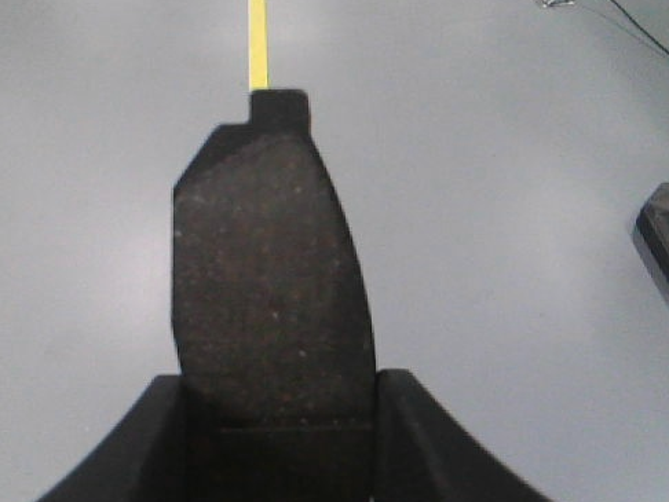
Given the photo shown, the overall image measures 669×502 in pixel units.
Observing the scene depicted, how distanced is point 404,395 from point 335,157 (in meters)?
1.586

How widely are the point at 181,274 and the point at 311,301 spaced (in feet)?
0.079

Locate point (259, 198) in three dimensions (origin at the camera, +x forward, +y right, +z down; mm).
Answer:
(123, -14, -10)

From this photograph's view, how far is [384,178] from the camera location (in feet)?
5.348

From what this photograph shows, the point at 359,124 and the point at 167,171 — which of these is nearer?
the point at 167,171

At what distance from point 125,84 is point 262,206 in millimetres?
1929

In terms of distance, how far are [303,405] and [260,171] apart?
43 mm

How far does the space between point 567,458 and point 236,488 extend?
115.1 centimetres

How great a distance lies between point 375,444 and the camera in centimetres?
12.1

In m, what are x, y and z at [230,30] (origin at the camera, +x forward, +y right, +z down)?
(2.092, -0.322, -0.684)

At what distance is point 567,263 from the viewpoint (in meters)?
1.449

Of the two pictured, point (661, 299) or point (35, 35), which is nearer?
point (661, 299)

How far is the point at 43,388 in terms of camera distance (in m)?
1.228

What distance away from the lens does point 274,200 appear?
0.402ft

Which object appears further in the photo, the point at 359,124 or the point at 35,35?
the point at 35,35

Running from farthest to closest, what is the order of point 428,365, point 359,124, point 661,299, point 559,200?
point 359,124 > point 559,200 > point 661,299 > point 428,365

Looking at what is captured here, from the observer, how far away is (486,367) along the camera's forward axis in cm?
127.4

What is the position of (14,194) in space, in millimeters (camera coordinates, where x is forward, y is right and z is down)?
(1591, -770, -136)

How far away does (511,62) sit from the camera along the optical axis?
6.424ft

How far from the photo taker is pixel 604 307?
4.502 feet

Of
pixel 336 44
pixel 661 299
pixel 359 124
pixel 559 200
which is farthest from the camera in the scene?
pixel 336 44

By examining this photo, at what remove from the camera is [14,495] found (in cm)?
109.0

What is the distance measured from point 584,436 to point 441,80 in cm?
106.8
